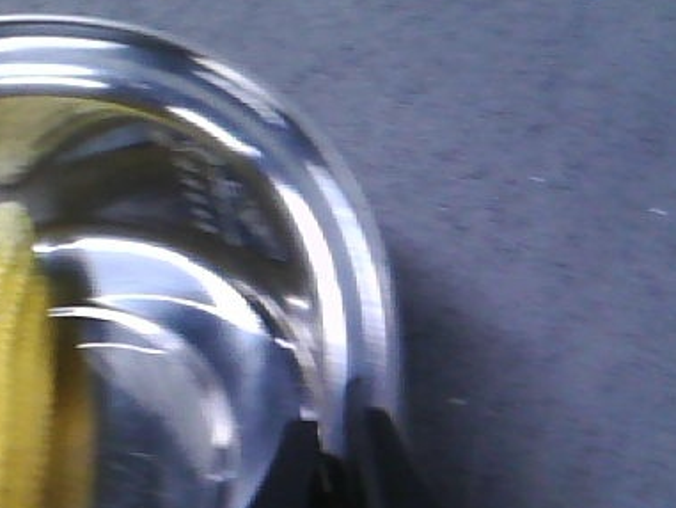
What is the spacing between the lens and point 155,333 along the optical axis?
258 millimetres

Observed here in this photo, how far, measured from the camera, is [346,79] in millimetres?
414

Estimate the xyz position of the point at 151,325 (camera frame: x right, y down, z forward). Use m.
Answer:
(-0.055, 0.021, 0.259)

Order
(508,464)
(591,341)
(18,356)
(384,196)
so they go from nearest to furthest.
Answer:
(18,356) → (508,464) → (591,341) → (384,196)

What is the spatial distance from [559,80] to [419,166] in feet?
0.26

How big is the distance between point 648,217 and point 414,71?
126 millimetres

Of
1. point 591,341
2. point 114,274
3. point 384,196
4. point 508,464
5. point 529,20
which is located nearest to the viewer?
point 114,274

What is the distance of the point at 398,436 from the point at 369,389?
5.1 cm

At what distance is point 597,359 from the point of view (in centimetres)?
33.5

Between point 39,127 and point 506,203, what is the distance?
20.7 centimetres

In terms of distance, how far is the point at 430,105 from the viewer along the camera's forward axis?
40.3 cm

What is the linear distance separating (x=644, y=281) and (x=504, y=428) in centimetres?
8.5

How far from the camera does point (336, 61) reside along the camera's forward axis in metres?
0.42

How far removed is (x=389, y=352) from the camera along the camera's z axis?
16.1cm

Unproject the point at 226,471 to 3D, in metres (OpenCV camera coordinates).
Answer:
(-0.031, 0.061, 0.244)

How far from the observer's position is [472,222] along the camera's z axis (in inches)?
14.53

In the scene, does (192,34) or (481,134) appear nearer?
(481,134)

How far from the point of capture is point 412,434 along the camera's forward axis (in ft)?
1.06

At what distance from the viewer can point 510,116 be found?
15.60 inches

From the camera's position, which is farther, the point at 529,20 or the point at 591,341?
the point at 529,20

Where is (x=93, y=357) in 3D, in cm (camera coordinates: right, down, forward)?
(-7.2, 3.1, 25.8)

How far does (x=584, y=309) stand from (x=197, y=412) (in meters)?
0.17
